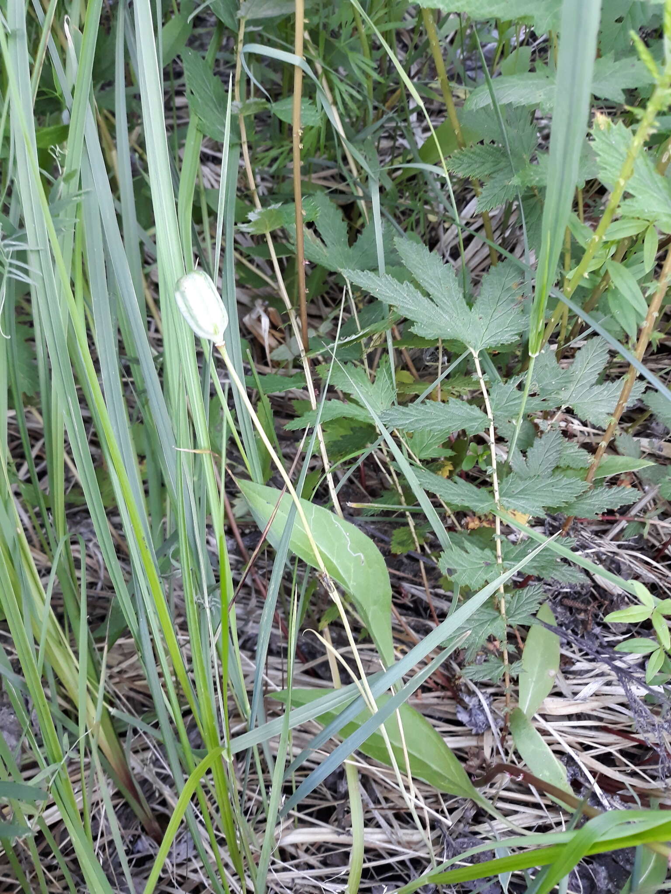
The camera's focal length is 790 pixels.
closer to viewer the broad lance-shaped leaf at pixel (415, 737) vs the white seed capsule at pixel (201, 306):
The white seed capsule.
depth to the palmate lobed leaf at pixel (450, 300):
15.1 in.
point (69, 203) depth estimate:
15.0 in.
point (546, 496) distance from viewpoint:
14.9 in.
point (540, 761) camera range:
16.0 in.
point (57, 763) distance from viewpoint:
15.2 in.
